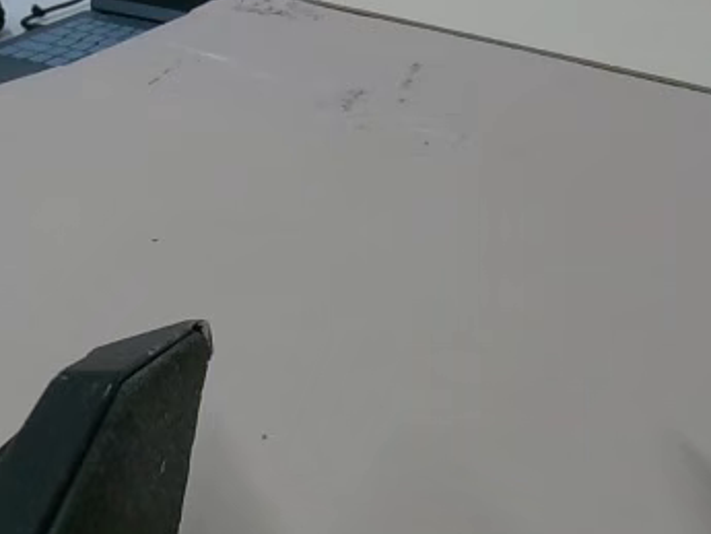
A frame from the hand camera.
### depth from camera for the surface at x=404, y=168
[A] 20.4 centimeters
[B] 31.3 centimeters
[A] 20.4 centimeters

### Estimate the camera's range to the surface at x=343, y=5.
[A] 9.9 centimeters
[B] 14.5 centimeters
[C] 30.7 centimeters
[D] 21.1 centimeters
[C] 30.7 centimeters

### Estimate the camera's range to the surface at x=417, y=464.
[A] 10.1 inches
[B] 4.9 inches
[B] 4.9 inches

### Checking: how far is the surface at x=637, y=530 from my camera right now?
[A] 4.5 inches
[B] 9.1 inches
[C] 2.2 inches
[A] 4.5 inches

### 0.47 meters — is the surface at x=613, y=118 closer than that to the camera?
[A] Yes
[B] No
[A] Yes

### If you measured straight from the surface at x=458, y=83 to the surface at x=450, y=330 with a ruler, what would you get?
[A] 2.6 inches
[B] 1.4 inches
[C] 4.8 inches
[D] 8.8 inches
[C] 4.8 inches

